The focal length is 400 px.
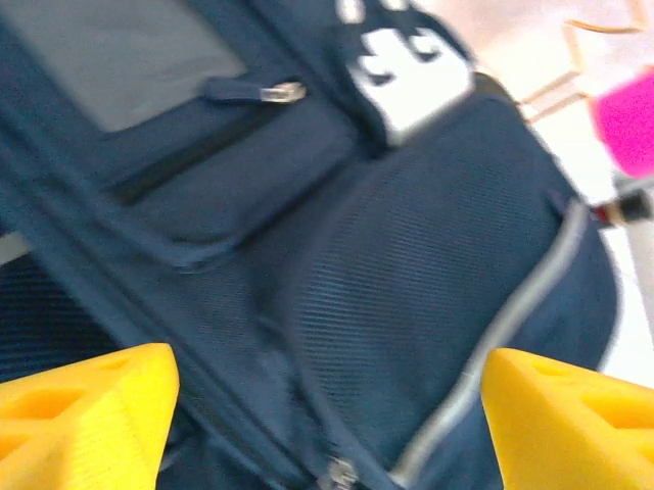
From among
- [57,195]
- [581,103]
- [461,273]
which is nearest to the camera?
[57,195]

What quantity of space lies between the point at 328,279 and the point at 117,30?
0.150 m

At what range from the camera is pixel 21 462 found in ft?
0.171

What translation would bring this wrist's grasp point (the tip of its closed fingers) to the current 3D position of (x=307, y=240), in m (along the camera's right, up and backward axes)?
(-0.009, 0.031, -0.068)

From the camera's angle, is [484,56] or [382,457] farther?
[484,56]

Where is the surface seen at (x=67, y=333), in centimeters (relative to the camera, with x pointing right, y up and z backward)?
(-10.4, -3.7, -16.1)

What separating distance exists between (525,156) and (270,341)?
0.203 m

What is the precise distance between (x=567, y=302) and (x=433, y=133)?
12.6cm

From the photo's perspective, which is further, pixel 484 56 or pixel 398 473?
pixel 484 56

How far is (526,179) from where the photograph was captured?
24.9 cm

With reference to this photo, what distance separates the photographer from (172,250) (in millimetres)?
147

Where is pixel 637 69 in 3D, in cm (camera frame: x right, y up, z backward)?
(30.2, 16.8, -38.4)

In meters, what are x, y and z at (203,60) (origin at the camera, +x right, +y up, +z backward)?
(-0.058, 0.087, -0.190)

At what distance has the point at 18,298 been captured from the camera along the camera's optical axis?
0.513 feet

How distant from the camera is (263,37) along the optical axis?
0.210 meters

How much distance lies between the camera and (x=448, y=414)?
17.7cm

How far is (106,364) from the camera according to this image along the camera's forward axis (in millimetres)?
80

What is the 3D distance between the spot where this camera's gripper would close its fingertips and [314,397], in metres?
0.060

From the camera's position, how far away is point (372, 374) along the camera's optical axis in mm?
162

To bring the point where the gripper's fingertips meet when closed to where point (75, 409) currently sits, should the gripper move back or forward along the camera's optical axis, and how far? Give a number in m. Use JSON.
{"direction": "back", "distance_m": 0.031}

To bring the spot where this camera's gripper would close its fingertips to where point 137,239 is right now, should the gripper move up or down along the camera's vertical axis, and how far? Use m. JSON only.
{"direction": "up", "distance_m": 0.031}

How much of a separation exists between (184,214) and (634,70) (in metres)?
0.453

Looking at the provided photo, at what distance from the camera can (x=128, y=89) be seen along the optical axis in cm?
16.8

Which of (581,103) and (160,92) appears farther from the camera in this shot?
(581,103)

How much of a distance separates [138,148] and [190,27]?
0.080 metres

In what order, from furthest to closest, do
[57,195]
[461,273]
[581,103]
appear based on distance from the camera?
1. [581,103]
2. [461,273]
3. [57,195]
